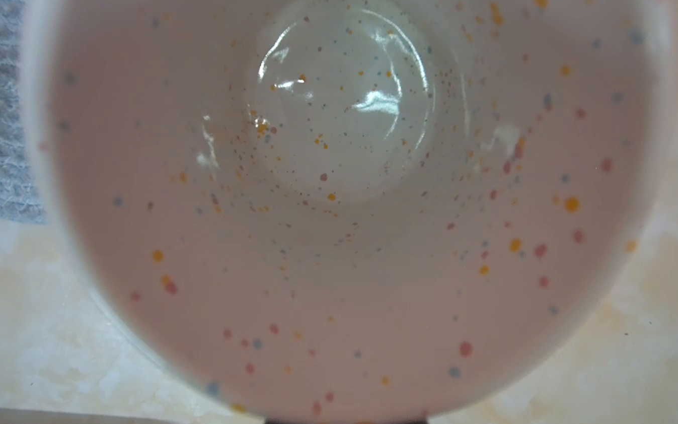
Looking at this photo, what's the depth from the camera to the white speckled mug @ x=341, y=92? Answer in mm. approximately 128 millimeters
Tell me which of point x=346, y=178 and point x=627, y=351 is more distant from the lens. point x=627, y=351
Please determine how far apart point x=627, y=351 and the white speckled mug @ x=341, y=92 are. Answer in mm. approximately 186 millimeters
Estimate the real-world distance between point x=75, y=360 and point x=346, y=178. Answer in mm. approximately 161 millimeters
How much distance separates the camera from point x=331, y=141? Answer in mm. approximately 133 millimeters
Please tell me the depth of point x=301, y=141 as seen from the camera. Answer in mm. approximately 133 millimeters
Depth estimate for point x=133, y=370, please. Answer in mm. approximately 179 millimeters
